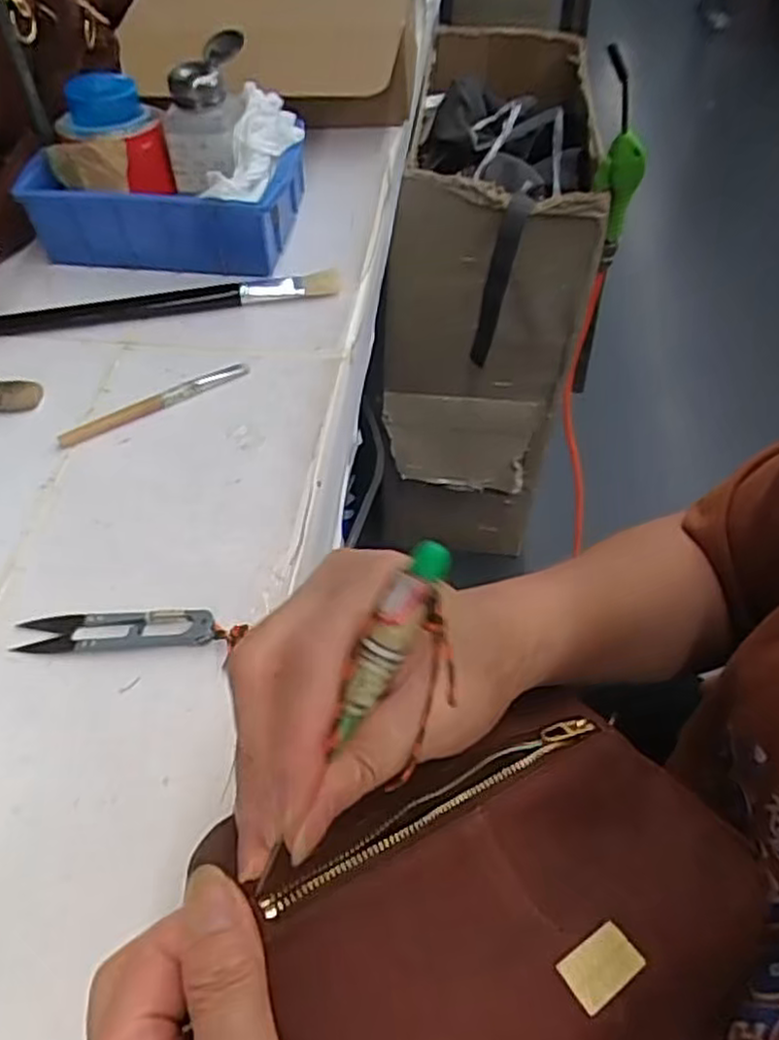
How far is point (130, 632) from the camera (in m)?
0.368
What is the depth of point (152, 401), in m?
0.473
